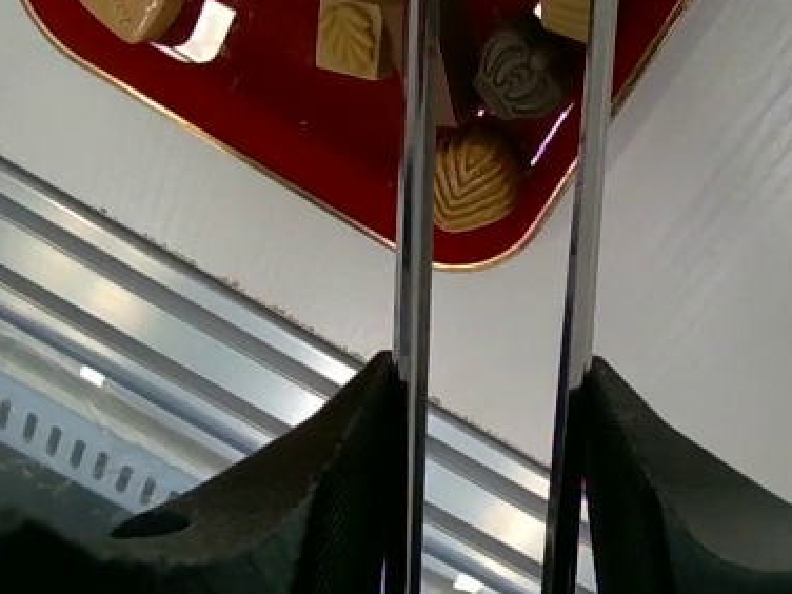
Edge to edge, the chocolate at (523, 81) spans 2.6 cm.
